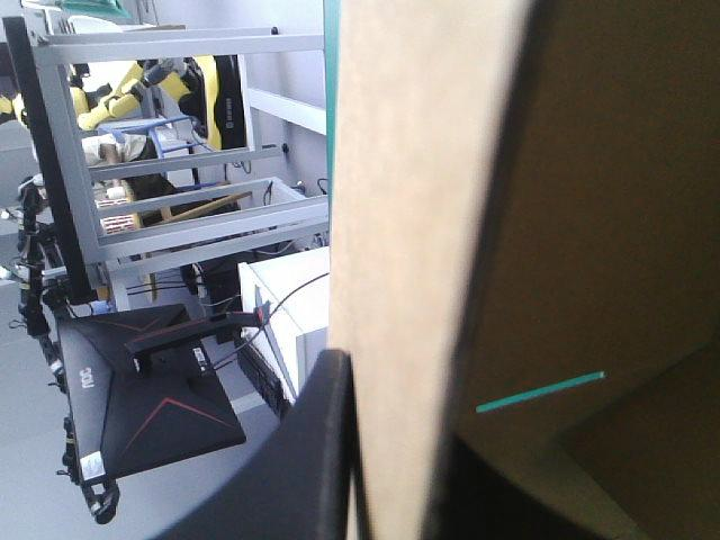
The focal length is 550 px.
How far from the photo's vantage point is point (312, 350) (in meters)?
1.442

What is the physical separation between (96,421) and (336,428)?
5.961 feet

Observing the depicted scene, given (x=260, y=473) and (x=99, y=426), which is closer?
(x=260, y=473)

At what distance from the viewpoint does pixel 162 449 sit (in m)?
1.541

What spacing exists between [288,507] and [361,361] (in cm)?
3.8

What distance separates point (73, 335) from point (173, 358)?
45.7 centimetres

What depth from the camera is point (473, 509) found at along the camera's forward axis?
63mm

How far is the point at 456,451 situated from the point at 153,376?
1.950m

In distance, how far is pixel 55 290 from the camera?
2356 mm

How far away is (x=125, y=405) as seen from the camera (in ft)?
5.642

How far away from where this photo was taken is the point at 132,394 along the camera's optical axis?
176.7cm

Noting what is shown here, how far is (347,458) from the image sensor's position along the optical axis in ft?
0.292

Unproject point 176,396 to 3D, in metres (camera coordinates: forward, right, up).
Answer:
(1.759, -0.565, -0.488)

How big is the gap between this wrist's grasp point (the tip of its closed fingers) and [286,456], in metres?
0.045

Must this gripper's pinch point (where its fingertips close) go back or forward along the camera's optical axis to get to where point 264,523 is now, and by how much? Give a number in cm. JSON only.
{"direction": "back", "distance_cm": 5.9}

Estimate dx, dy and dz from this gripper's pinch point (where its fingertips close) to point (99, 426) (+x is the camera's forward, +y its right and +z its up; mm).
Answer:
(1514, -747, -508)

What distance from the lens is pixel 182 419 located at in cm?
165.7

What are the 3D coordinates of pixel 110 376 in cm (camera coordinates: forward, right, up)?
(186.0, -81.3, -44.7)

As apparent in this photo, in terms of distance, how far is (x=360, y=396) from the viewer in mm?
99

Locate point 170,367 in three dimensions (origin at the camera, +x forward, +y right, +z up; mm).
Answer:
(1903, -631, -428)

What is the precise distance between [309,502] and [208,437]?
166.1 cm

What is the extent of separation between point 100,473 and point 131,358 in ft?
1.760
